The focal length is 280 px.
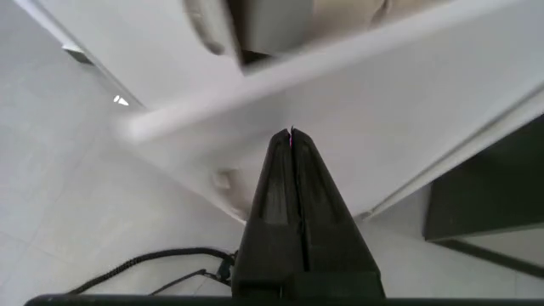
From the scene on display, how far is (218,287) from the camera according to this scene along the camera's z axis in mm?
724

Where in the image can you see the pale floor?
[68, 170]

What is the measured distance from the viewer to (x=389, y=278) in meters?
0.725

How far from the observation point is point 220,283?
73.1 cm

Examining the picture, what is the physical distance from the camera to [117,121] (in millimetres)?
983

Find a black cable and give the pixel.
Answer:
[151, 255]
